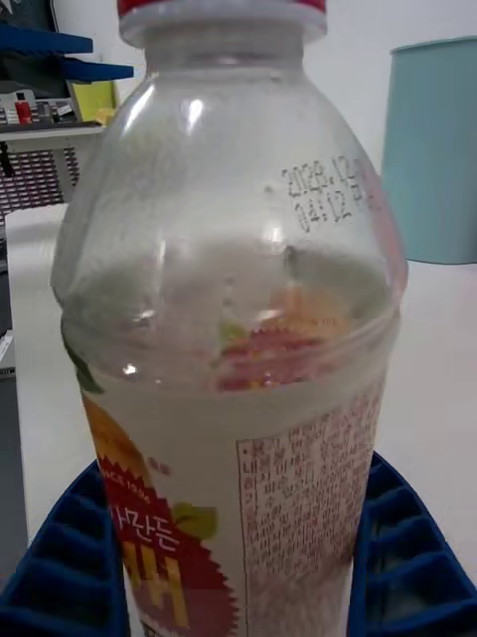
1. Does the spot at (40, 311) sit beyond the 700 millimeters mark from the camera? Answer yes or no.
No
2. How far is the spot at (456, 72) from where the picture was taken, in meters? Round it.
0.37 meters
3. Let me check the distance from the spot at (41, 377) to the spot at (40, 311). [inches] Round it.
5 inches
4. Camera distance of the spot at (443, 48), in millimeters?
366 millimeters
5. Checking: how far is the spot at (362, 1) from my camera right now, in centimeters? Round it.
62 centimeters
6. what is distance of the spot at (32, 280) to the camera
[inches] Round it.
18 inches
